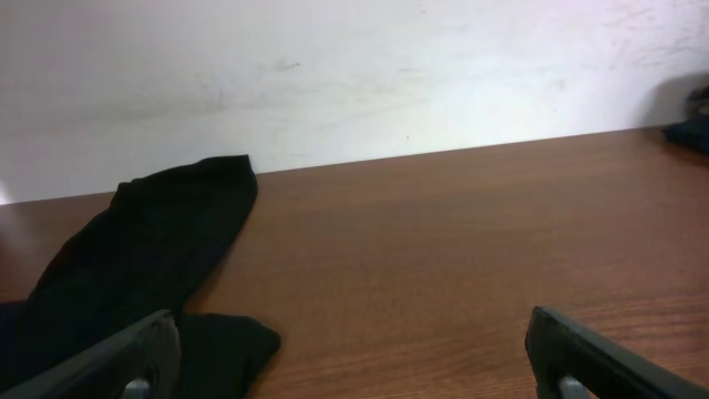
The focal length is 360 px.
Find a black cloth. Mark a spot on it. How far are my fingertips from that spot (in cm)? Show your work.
Where the fingertips would meet: pixel (352, 327), depth: about 9.5 cm
Black cloth: pixel (129, 267), depth: about 40.0 cm
Ahead = object depth - fingertip depth = 40.0 - 9.5 = 30.5 cm
Right of the fingertips: about -25.3 cm
Down from the fingertips: about 4.2 cm
Distance = sqrt(ahead^2 + right^2 + down^2) = sqrt(30.5^2 + (-25.3)^2 + 4.2^2) = 39.8 cm
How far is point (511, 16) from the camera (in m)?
0.544
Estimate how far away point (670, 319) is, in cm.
29.3
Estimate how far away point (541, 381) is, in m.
0.089
